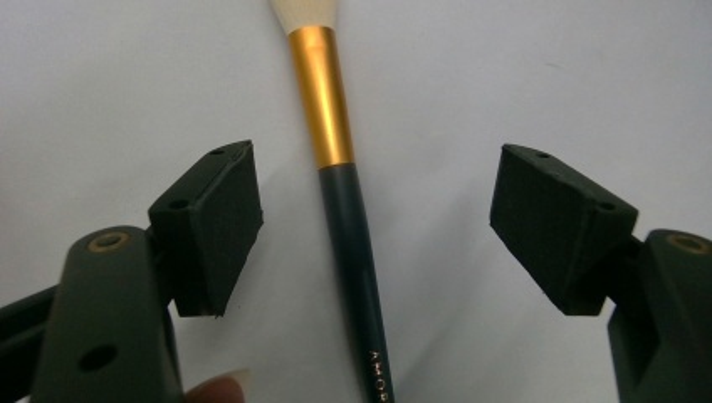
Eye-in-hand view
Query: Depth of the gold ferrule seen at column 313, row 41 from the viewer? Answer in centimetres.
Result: 11.8
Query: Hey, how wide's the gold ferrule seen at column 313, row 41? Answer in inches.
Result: 0.5
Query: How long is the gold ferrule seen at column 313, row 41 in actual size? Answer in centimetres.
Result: 4.6
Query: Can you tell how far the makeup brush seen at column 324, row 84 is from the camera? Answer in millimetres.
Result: 118
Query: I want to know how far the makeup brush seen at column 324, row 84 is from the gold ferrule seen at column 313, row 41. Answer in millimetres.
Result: 15
